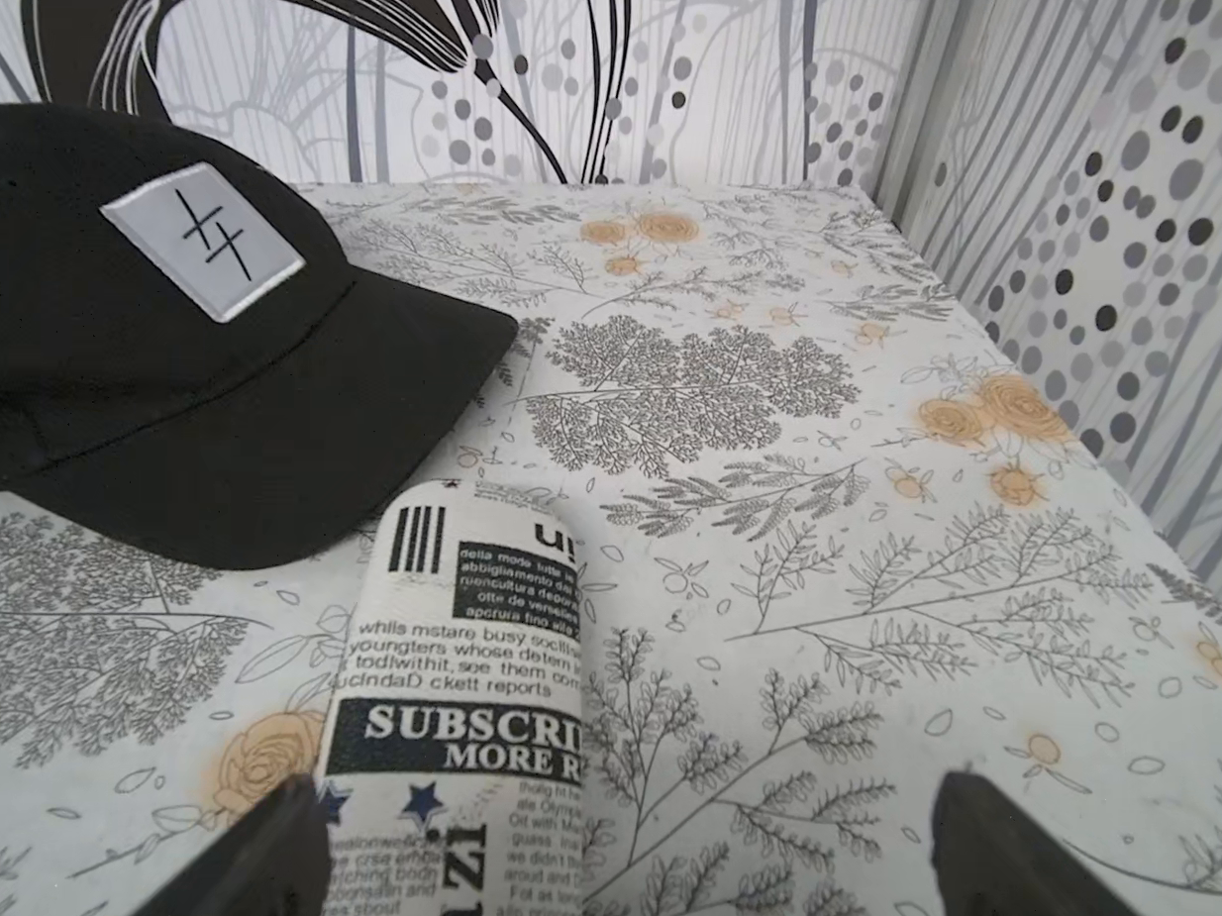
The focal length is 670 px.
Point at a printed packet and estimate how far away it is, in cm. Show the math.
Location: (461, 661)
Edges: (321, 750), (586, 758)
Size in the image = √((586 - 321)² + (758 - 750)²) = 265 px
Physical size ≈ 5.8 cm
Depth = focal length × physical size / size in the image = 670 × 5.8 / 265 = 14.7 cm
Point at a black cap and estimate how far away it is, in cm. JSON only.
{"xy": [105, 350], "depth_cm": 21.2}
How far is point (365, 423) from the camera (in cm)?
23.2
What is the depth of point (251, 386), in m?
0.237
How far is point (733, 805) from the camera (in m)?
0.174
